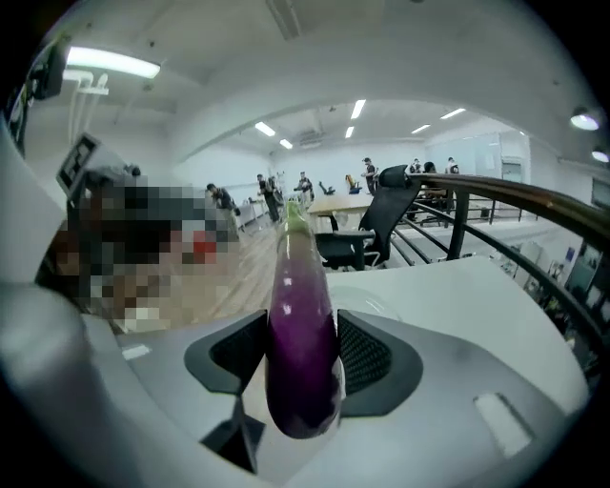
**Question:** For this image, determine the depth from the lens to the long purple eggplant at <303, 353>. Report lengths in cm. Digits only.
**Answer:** 7.6

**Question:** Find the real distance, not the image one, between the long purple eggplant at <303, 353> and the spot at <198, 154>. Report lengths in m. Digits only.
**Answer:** 4.320

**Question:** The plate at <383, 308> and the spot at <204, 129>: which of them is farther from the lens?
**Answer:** spot at <204, 129>

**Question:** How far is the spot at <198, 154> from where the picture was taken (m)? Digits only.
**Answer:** 2.715

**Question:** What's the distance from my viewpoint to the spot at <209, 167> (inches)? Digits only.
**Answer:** 120.9

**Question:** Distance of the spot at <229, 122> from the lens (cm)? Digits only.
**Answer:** 171.9

